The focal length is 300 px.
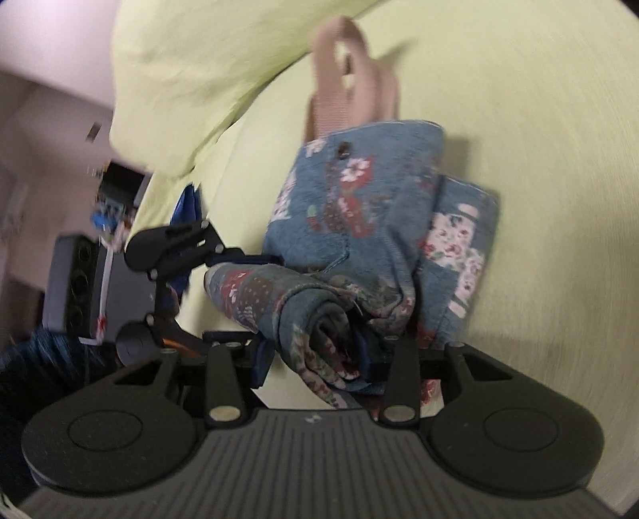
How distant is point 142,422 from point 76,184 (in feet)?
13.07

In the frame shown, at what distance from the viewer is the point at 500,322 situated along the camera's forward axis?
0.368 feet

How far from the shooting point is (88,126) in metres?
2.22

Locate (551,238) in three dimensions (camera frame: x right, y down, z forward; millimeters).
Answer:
(106, -9, 102)

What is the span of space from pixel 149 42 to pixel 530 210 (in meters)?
0.78

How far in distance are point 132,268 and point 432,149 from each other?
0.817 ft

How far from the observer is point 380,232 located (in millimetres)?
146

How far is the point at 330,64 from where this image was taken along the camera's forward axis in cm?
21.4

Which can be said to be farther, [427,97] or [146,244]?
[146,244]

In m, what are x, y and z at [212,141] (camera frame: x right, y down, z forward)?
(-0.318, -0.369, 0.839)

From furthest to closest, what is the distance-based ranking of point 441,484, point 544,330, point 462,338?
point 462,338, point 544,330, point 441,484

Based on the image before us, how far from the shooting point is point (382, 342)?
10.4 centimetres

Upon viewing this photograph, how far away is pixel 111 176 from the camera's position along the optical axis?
2.50m

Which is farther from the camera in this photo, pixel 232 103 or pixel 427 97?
pixel 232 103

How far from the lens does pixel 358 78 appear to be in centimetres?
22.5

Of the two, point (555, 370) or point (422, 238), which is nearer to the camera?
point (555, 370)

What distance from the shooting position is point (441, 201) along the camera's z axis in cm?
13.9

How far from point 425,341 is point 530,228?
0.244ft

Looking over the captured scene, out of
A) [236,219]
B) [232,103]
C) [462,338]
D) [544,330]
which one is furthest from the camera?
[232,103]

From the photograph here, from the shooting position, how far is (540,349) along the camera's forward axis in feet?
0.31

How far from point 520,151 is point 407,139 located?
6.4cm

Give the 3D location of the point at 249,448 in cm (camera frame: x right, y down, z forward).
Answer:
(-1.2, 3.6, 4.7)

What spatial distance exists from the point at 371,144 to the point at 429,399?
142mm
